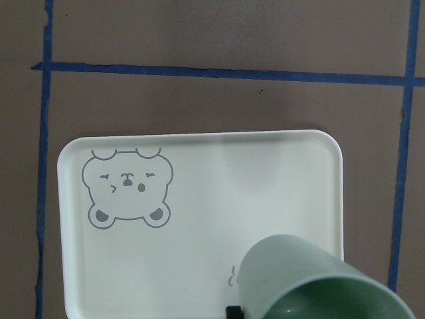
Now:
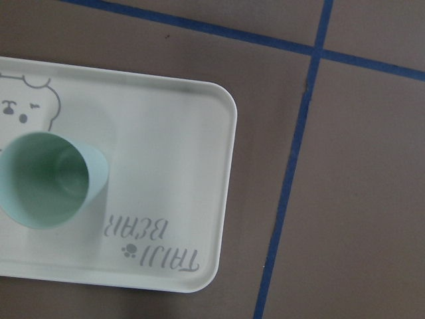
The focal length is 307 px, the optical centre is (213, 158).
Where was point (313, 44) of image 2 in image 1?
[403, 75]
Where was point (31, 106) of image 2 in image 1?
[147, 175]
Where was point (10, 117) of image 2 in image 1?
[130, 188]
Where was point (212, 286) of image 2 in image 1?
out of view
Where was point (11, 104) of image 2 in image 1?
[129, 176]
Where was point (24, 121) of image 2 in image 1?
[143, 190]
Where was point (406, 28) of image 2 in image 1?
out of view
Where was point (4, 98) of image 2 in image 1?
[122, 172]
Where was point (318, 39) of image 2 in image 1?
[408, 68]
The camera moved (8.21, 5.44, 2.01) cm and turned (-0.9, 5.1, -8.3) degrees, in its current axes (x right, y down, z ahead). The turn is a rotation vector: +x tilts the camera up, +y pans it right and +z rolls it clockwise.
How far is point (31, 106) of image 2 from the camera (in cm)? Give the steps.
Match in image 1: (147, 175)
Lens distortion: small
With the camera's turn undone = (147, 175) rotated by (0.9, -5.1, 8.3) degrees = (116, 159)
Disparity in x = 116 - 31 = 85 px
Pixels from centre = 116 - 213 = -97 px
Depth = (focal length · move right - pixels from centre · move ahead) / disparity = (307 · 8.21 - (-97) · 2.01) / 85 = (2520.47 - (-194.97)) / 85 = 2715.44 / 85 = 31.9 cm
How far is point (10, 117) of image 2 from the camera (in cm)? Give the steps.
Match in image 1: (130, 188)
Lens distortion: small
With the camera's turn undone = (130, 188) rotated by (0.9, -5.1, 8.3) degrees = (97, 169)
Disparity in x = 97 - 10 = 87 px
Pixels from centre = 97 - 213 = -116 px
Depth = (focal length · move right - pixels from centre · move ahead) / disparity = (307 · 8.21 - (-116) · 2.01) / 87 = (2520.47 - (-233.16)) / 87 = 2753.63 / 87 = 31.7 cm
